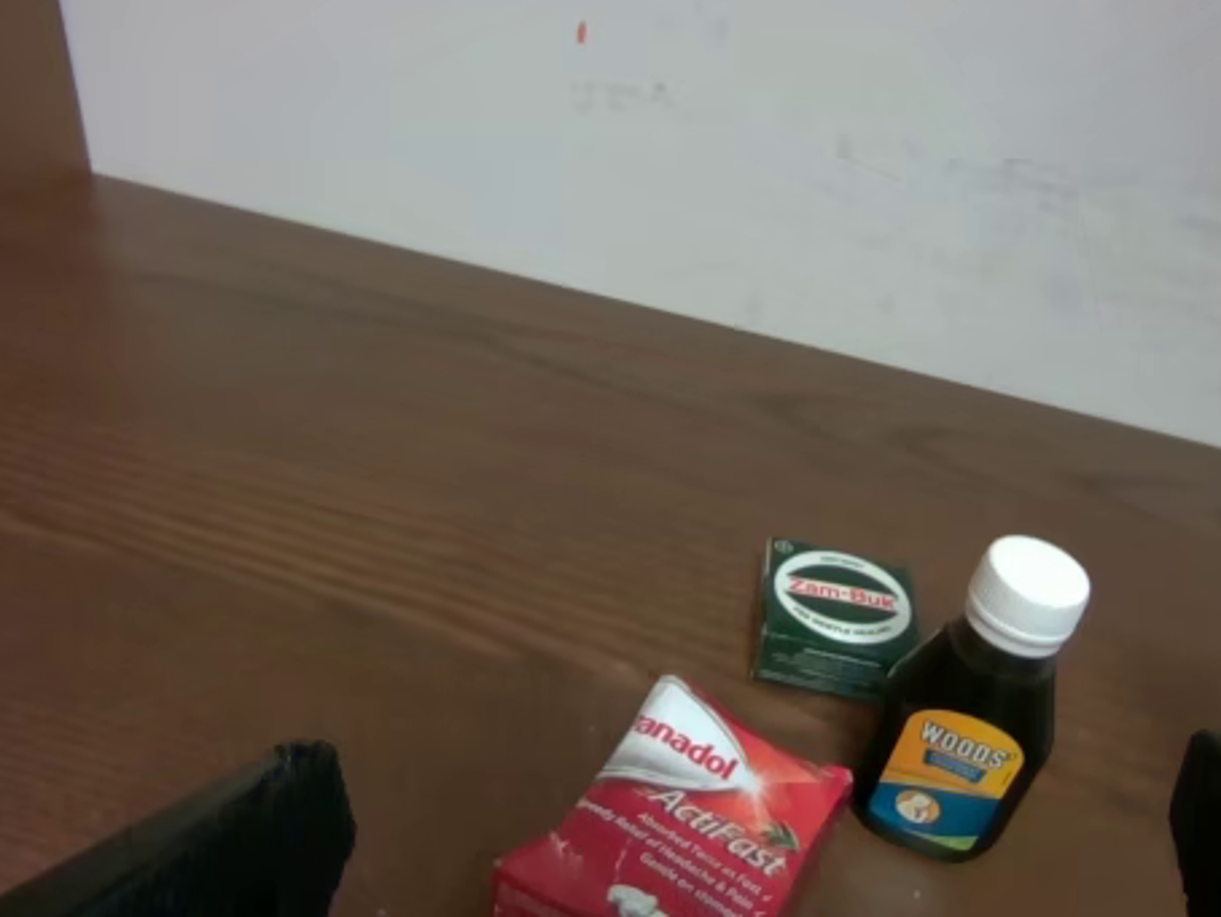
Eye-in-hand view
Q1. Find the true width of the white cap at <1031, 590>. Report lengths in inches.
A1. 1.1in

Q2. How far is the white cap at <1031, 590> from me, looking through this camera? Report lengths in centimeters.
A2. 23.2cm

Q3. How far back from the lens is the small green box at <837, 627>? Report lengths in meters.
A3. 0.334m

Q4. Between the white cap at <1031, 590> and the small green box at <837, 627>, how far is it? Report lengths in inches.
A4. 4.4in

